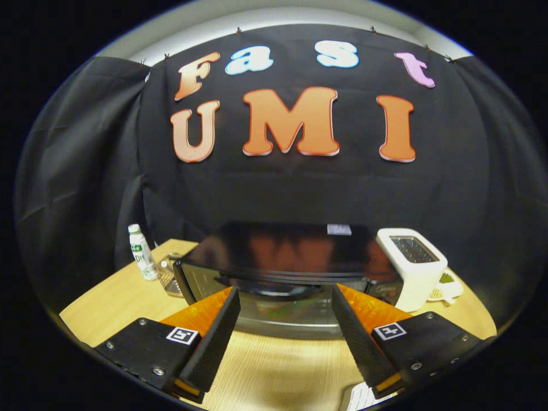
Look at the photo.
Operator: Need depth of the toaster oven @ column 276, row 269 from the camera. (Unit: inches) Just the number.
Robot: 8.7
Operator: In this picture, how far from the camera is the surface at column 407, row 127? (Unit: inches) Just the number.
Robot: 19.1
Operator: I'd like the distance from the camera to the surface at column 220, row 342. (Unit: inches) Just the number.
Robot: 3.0
